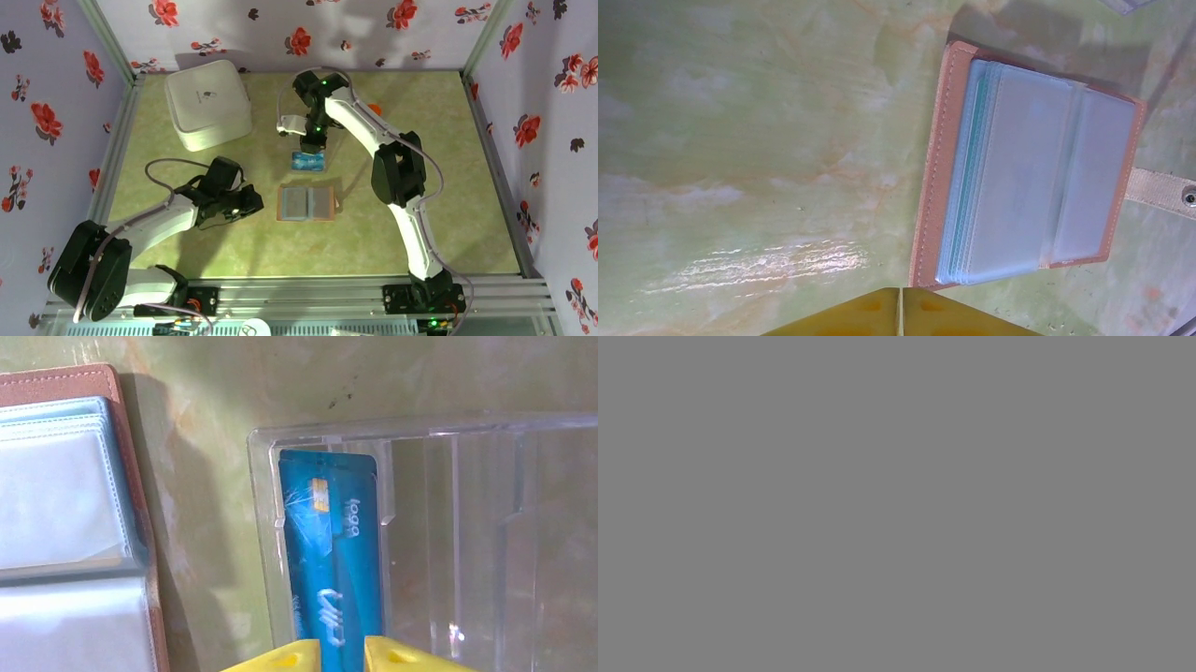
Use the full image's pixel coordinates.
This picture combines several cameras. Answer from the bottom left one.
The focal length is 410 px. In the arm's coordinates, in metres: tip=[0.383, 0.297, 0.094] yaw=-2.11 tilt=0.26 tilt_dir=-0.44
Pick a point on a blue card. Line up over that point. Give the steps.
Blue card: at (332, 560)
Where the gripper would land: (344, 590)
Offset right in the picture ≈ -0.004 m
Offset up in the picture ≈ 0.009 m
Picture right, in the arm's axes = (cos(yaw), sin(yaw)) = (cos(-2.11), sin(-2.11)) = (-0.513, -0.858)
Picture up, in the arm's axes = (-sin(yaw), cos(yaw)) = (0.858, -0.513)
Move = offset right × picture right + offset up × picture up = -0.004 × (-0.513, -0.858) + 0.009 × (0.858, -0.513) = (0.010, -0.001) m
New position = tip + move = (0.383, 0.297) + (0.010, -0.001) = (0.393, 0.296) m
Length of the move = √(0.010² + (-0.001)²) = 0.010 m
Lined up before the move (within 0.02 m)? 0.010 < 0.02, so yes
